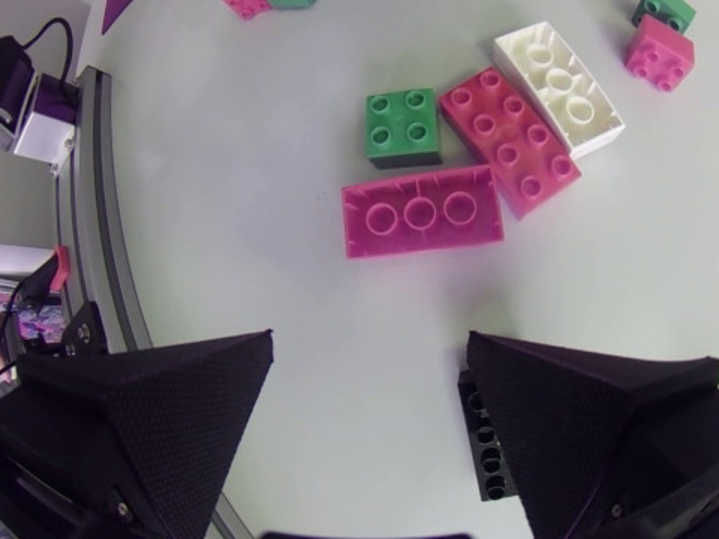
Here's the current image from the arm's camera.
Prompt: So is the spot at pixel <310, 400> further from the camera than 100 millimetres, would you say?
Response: Yep.

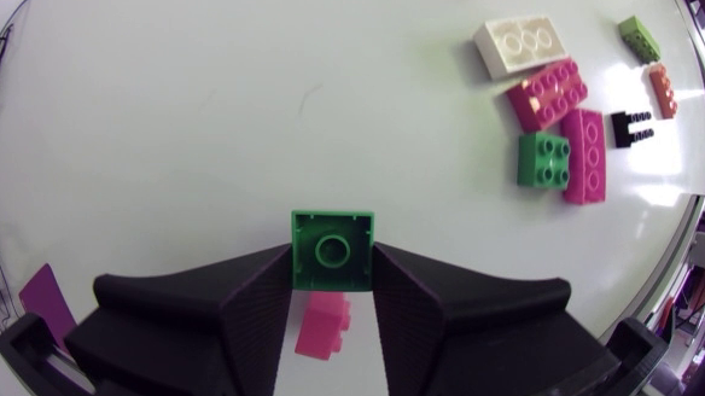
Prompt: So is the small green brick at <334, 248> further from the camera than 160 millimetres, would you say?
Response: Nope.

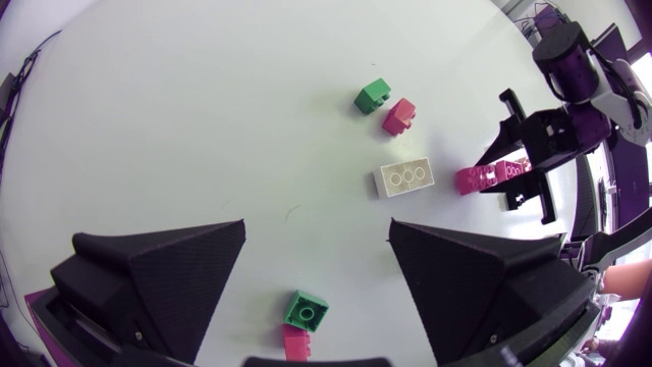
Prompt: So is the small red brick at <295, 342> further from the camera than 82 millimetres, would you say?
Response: Yep.

